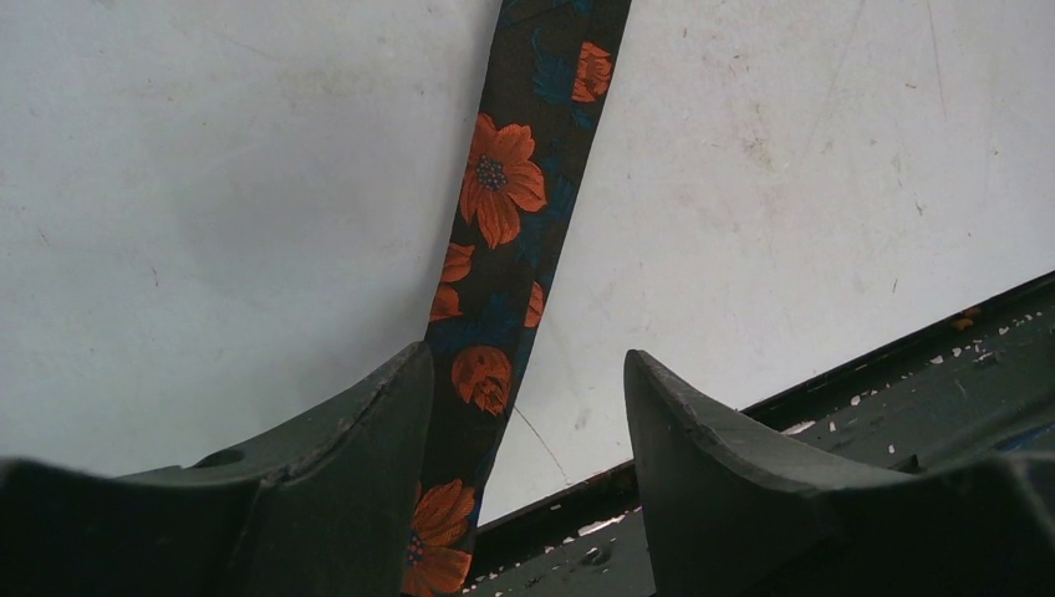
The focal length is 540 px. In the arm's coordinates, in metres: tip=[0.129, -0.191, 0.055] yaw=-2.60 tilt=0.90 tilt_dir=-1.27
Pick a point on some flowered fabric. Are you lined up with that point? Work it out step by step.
Flowered fabric: at (559, 36)
Spot straight below the gripper: (497, 351)
Offset right in the picture: about 0.024 m
Offset up in the picture: about 0.110 m
Picture right, in the arm's axes = (cos(yaw), sin(yaw)) = (cos(-2.60), sin(-2.60)) = (-0.857, -0.516)
Picture up, in the arm's axes = (-sin(yaw), cos(yaw)) = (0.516, -0.857)
Move = offset right * picture right + offset up * picture up = 0.024 * (-0.857, -0.516) + 0.110 * (0.516, -0.857) = (0.036, -0.107) m
Goal = tip + move = (0.129, -0.191) + (0.036, -0.107) = (0.165, -0.298) m
Length of the move = sqrt(0.036^2 + (-0.107)^2) = 0.113 m
Lined up (within 0.02 m)? 0.113 >= 0.02, so no
